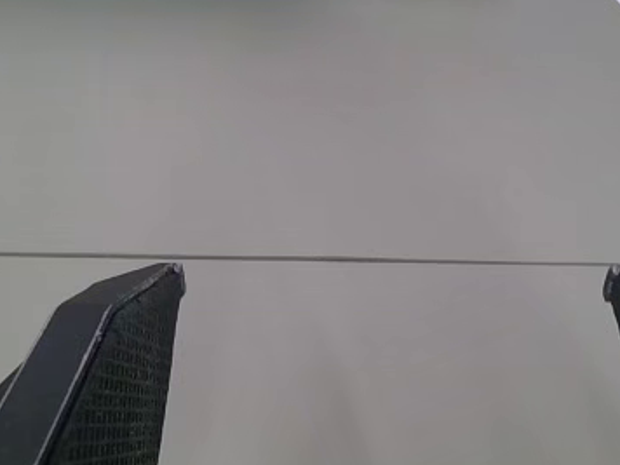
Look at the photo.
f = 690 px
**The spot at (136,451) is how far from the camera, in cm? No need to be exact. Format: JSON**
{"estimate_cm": 8}

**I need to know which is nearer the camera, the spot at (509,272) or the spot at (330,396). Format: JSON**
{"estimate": "spot at (330,396)"}

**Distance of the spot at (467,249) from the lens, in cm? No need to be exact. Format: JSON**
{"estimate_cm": 26}

